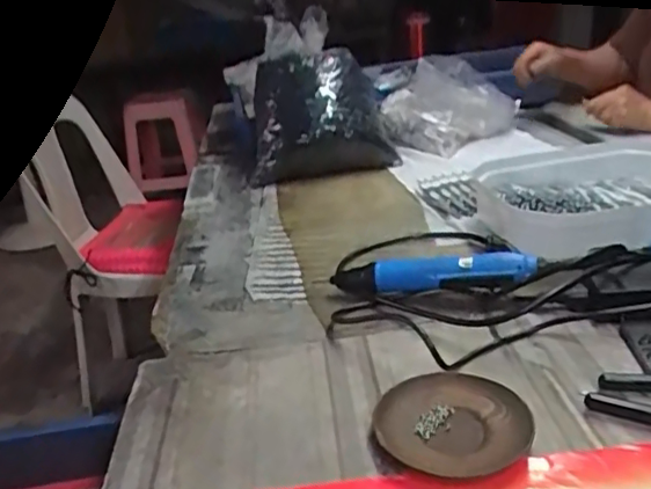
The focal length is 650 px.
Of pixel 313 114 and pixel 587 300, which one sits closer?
pixel 587 300

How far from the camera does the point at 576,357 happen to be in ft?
1.932

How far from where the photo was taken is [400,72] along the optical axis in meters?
1.702

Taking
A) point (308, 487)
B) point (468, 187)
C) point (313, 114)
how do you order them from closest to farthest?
point (308, 487) → point (468, 187) → point (313, 114)

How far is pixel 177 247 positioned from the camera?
90.2 centimetres

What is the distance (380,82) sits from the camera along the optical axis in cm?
174.8

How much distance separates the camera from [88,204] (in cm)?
172.5

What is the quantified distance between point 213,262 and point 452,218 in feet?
1.097

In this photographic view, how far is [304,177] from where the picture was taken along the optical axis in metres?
1.124

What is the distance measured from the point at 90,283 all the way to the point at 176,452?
104.2 centimetres

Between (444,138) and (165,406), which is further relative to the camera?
(444,138)

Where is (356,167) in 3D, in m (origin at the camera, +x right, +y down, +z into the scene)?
(0.054, -0.136, 1.148)

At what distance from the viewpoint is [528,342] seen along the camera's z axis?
2.007 ft

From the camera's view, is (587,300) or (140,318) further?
(140,318)

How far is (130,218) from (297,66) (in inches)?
29.30

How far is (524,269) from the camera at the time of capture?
0.658 metres

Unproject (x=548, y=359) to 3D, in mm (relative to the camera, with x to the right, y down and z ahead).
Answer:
(202, 104, 587)

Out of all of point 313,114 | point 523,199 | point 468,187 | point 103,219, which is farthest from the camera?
point 103,219

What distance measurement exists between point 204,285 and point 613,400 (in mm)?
461

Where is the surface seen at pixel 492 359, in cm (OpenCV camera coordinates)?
(15.2, 10.5, 59.1)

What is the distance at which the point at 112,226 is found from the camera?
5.626 feet

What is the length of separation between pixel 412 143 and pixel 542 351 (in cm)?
70.8

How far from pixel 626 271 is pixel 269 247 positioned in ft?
1.436
